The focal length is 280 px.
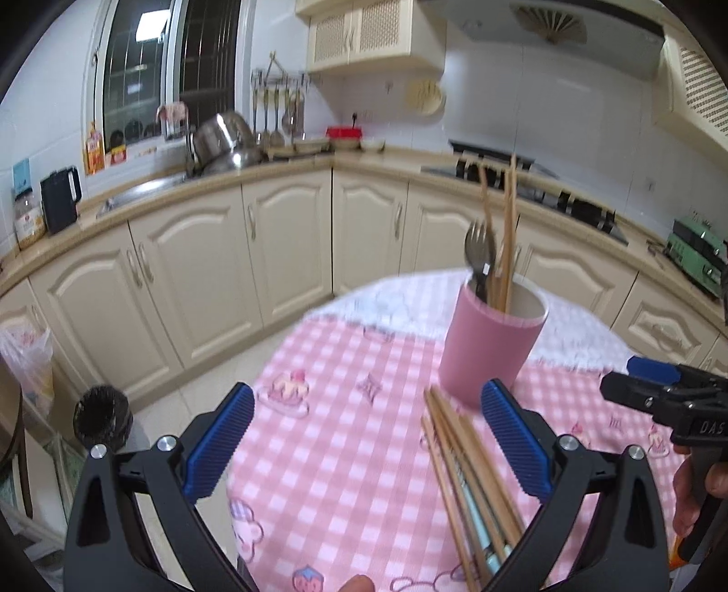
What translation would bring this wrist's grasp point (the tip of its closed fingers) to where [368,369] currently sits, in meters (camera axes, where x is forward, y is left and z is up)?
(0.158, -0.002, -0.032)

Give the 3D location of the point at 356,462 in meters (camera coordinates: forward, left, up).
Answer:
(0.203, 0.009, -0.128)

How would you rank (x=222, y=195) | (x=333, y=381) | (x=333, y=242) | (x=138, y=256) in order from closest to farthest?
(x=333, y=381) < (x=138, y=256) < (x=222, y=195) < (x=333, y=242)

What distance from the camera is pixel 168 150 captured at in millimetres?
963

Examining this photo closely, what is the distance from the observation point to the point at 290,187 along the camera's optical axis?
1.031m

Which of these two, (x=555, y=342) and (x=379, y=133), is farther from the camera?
(x=379, y=133)

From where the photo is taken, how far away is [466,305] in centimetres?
21.6

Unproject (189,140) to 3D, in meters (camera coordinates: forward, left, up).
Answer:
(0.908, 0.797, 0.735)

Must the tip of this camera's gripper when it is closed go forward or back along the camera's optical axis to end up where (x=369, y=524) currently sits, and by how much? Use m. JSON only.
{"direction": "forward", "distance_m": 0.029}

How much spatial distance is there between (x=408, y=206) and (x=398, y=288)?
0.646 meters

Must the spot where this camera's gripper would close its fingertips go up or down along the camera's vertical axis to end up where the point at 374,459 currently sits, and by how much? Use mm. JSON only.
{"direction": "down", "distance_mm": 92}

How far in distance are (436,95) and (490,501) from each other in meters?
1.600

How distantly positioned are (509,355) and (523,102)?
1.335 meters

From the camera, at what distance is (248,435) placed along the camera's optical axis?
0.213 metres

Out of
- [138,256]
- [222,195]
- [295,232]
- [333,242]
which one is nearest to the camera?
[138,256]

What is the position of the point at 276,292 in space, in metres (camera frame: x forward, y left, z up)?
(1.222, 0.406, 0.058)

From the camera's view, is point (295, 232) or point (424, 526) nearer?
point (424, 526)

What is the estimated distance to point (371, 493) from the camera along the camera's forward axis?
0.181m

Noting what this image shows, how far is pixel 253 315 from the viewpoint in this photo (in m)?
1.178

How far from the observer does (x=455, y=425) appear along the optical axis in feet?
0.748

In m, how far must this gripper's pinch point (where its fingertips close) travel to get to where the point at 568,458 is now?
0.095

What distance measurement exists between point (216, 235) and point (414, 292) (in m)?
0.802

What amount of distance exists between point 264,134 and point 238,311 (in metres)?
1.018

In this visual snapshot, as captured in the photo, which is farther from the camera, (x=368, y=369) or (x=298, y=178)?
(x=298, y=178)

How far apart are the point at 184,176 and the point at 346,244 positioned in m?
0.863

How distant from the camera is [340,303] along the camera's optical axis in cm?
37.9

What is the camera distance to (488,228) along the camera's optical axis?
0.233m
